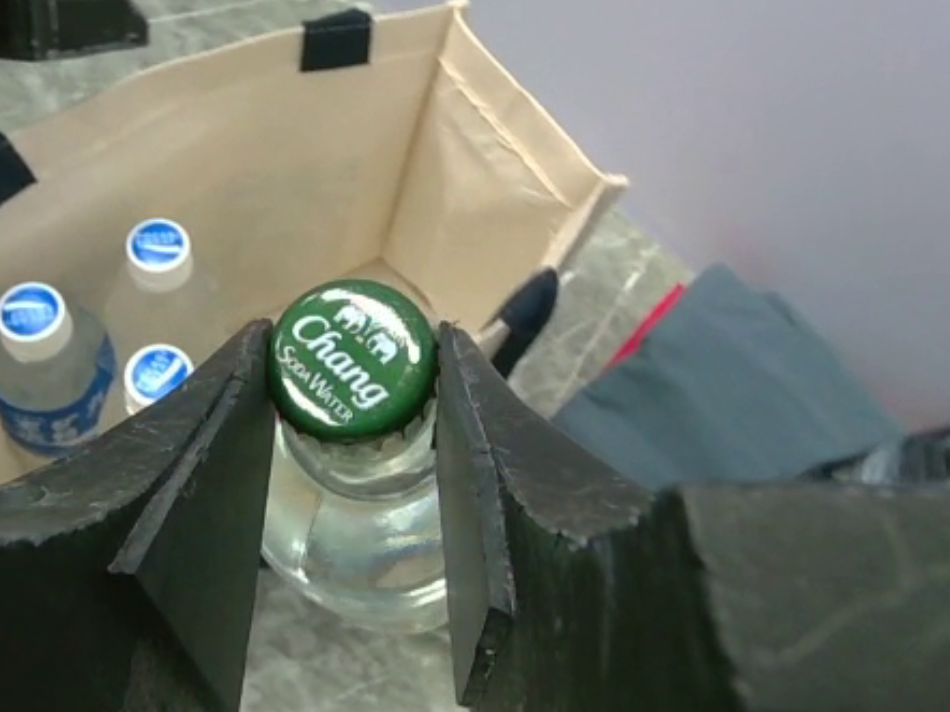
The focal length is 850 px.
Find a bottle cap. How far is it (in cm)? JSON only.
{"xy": [31, 312], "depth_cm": 37.5}
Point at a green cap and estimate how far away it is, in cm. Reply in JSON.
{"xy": [355, 349], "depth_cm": 13.1}
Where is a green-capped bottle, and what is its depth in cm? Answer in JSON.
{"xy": [375, 457], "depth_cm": 8.7}
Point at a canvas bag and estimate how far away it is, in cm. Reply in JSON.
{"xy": [351, 145], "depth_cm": 50.7}
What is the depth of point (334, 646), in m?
0.06
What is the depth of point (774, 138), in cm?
60.3
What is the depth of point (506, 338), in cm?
36.8
